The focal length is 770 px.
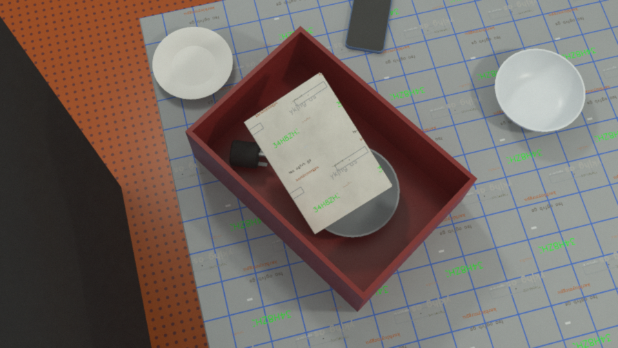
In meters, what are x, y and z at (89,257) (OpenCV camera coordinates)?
(-0.445, 0.170, 1.565)

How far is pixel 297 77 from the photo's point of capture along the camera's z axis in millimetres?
1370

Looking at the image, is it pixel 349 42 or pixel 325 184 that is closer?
pixel 325 184

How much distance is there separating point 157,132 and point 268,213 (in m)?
1.174

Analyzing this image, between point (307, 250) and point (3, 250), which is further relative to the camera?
point (307, 250)

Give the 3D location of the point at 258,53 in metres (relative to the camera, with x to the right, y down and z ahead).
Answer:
(-0.090, -0.216, 1.387)

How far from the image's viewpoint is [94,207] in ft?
5.743

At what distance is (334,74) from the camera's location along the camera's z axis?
129.2 centimetres

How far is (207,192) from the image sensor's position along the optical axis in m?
1.303

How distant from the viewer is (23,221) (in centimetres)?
116.3

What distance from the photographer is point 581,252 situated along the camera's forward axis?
1281mm

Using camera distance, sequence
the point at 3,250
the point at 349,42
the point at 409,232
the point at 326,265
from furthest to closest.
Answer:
the point at 349,42 → the point at 409,232 → the point at 326,265 → the point at 3,250

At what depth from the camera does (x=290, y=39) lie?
4.145 ft

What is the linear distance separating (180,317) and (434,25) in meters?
1.126

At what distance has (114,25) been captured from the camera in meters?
2.391

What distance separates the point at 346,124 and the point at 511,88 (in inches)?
13.82

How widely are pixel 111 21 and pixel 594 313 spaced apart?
1.720 m

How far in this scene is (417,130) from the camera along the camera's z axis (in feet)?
3.988

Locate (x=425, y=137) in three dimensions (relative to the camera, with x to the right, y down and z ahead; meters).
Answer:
(0.182, -0.057, 1.212)

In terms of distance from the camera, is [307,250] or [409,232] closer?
[307,250]

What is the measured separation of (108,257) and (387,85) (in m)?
0.802

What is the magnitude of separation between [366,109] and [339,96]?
7.3cm

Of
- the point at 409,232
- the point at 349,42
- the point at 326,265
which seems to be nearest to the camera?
the point at 326,265
